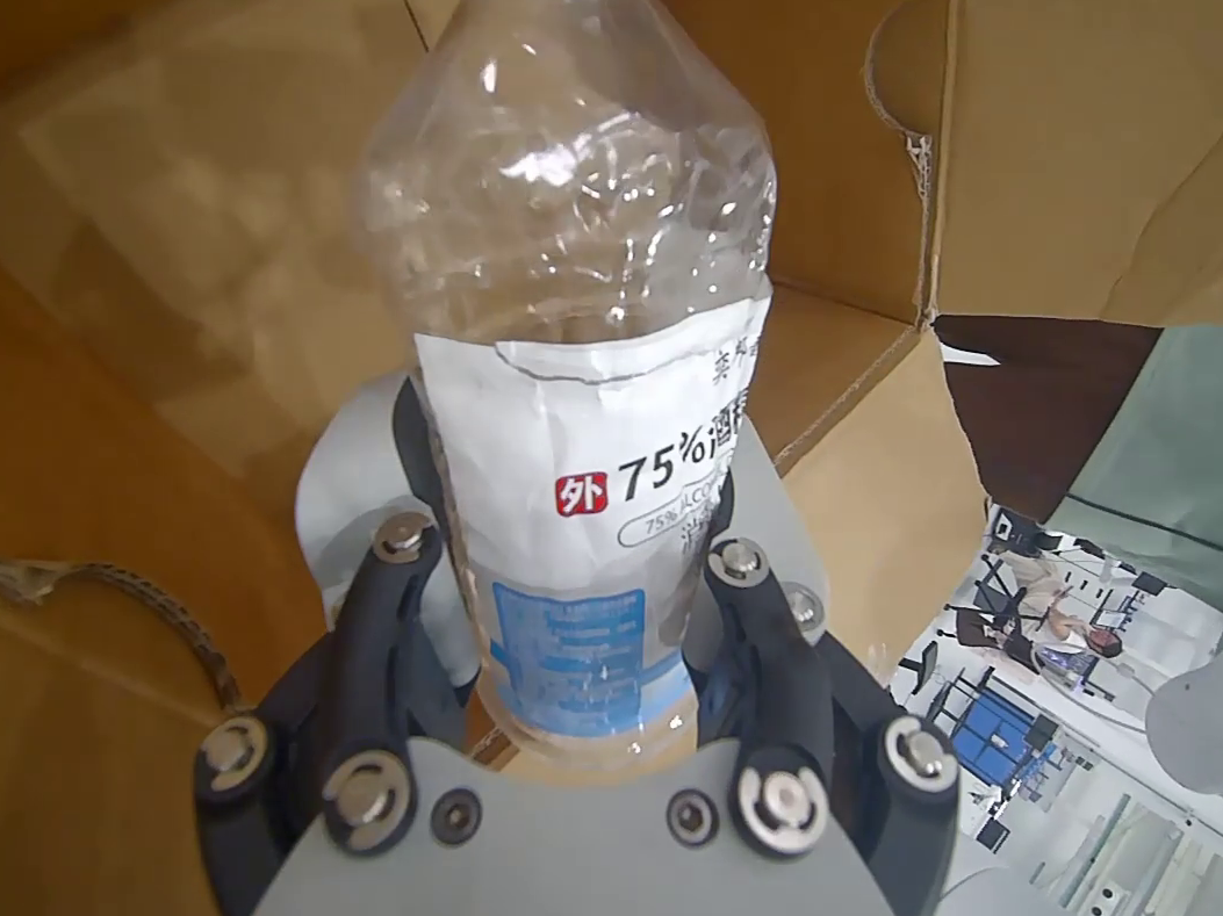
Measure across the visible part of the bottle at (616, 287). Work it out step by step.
Physical size: about 5.4 cm
Opposite edges: (385, 287), (769, 287)
Apparent size = 769 - 385 = 384 px
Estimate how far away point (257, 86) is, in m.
0.20
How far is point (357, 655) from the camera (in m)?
0.07
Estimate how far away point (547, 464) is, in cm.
7.8
